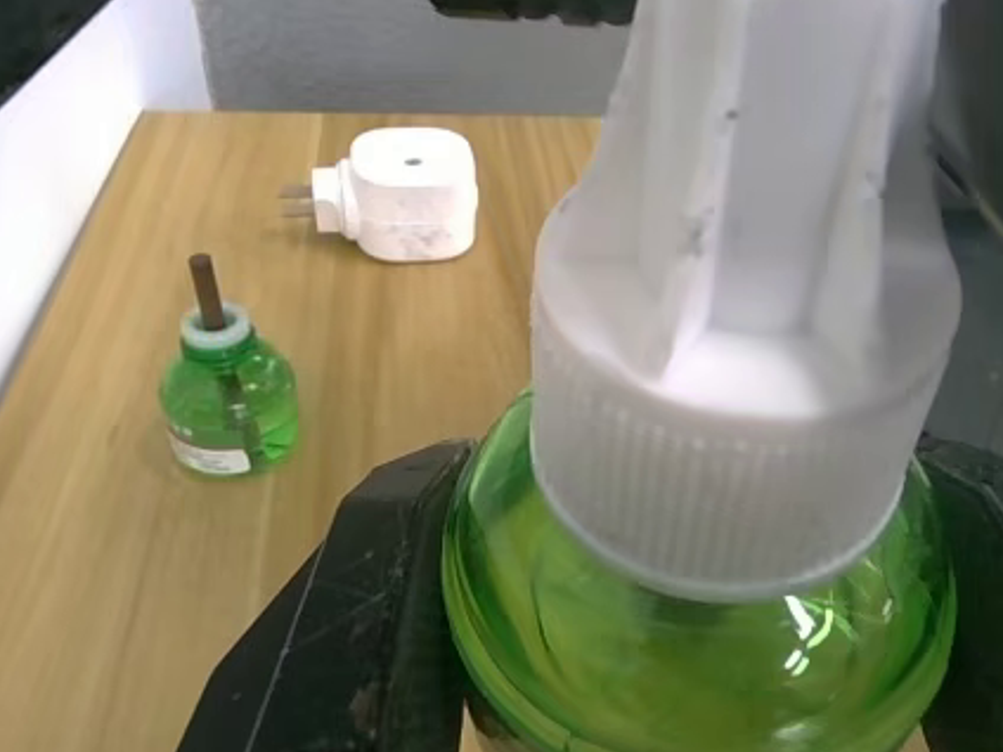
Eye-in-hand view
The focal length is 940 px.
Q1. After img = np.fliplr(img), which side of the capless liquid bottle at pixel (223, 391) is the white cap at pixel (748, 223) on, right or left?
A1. Left.

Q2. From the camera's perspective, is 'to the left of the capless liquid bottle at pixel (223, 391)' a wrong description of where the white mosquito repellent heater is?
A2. Yes.

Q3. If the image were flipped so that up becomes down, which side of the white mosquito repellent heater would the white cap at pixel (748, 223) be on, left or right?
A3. Right.

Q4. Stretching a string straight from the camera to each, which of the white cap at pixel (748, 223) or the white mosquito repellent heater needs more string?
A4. The white mosquito repellent heater.

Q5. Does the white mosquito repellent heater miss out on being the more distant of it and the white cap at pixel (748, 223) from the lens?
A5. No.

